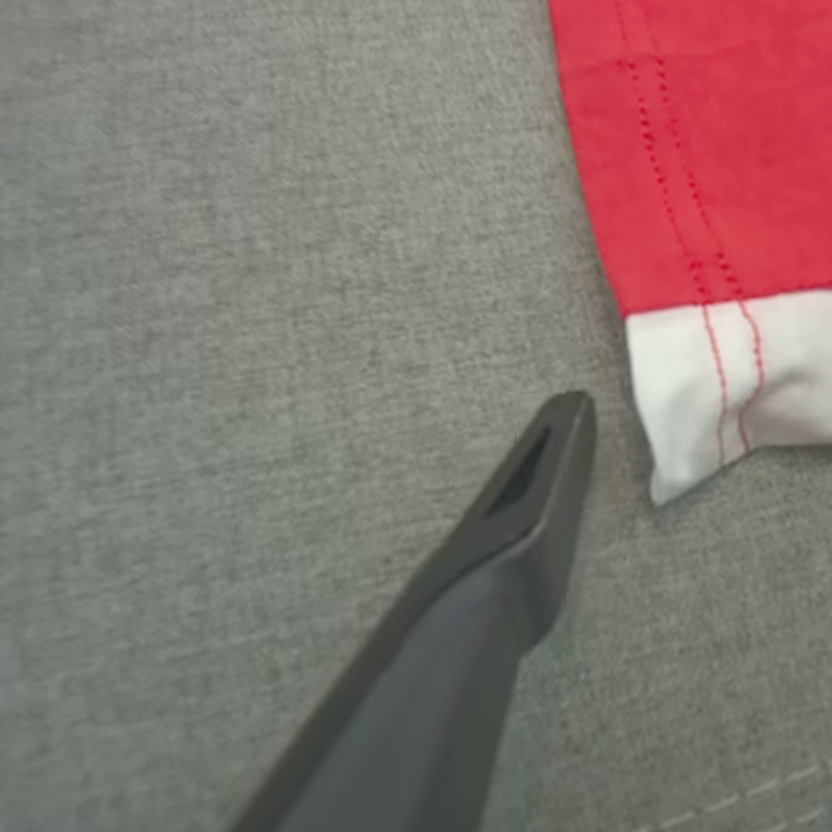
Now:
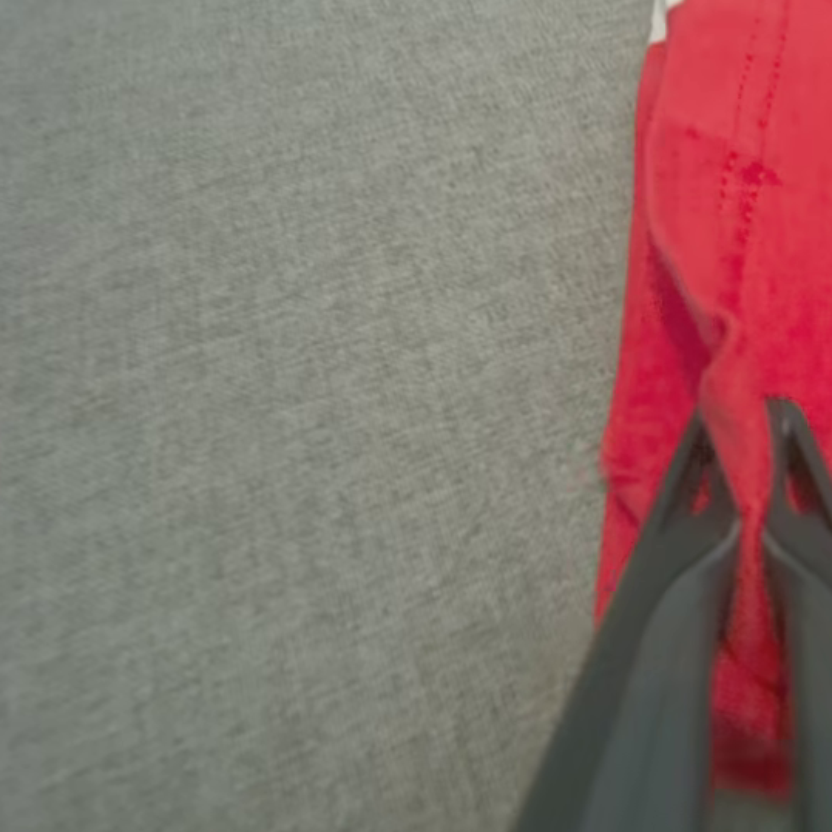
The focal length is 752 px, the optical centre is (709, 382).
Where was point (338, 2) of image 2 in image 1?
out of view
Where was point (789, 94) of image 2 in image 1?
out of view
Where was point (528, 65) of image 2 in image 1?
out of view
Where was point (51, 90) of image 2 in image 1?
out of view
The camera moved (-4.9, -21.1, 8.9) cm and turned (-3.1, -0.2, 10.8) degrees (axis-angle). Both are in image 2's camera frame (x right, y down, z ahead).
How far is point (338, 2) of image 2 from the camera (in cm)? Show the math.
In image 1: out of view, so can't triangulate
Estimated depth ≈ 15.5 cm
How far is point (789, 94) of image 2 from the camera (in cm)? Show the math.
In image 1: out of view, so can't triangulate
Estimated depth ≈ 13.0 cm
